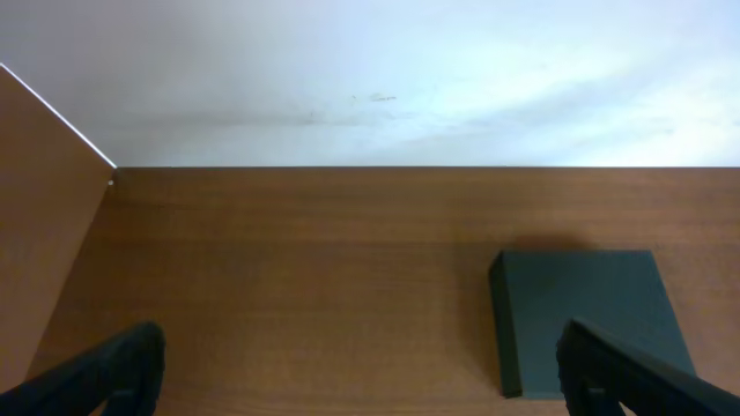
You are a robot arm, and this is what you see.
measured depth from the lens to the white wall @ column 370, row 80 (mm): 514
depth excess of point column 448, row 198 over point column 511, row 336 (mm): 182
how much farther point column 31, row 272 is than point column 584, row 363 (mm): 474
